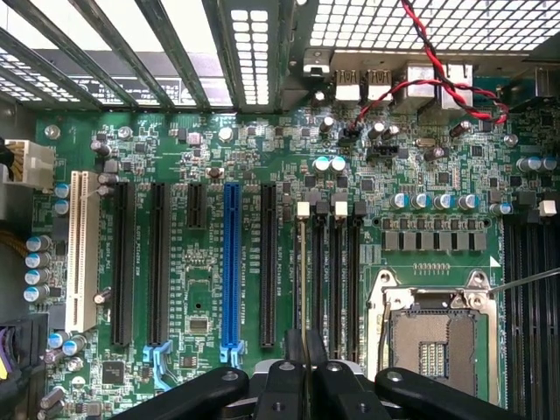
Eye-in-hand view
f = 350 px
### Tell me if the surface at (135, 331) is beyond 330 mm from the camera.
no

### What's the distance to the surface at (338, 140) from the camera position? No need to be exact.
202 mm

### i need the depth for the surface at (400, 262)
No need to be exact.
203 mm

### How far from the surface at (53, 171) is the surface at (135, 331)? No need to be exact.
104 mm

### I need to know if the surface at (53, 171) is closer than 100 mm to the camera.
no

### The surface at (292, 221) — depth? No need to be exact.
202 mm

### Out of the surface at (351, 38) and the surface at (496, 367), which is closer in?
the surface at (351, 38)

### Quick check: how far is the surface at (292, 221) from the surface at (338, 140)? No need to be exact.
55 mm

